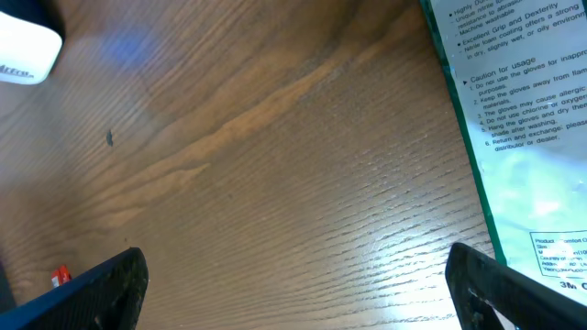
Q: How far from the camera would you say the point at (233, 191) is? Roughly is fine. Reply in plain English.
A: Its depth is about 10 in.
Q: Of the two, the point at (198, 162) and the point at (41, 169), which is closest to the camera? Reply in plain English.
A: The point at (198, 162) is nearer the lens.
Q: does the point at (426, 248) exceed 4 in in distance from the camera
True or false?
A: True.
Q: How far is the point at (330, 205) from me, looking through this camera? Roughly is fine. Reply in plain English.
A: It's 8 in away.
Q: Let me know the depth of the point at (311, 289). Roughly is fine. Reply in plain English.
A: I'd estimate 9 in.
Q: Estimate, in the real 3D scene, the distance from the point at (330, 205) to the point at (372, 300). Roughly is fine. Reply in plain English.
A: Somewhere around 3 in.
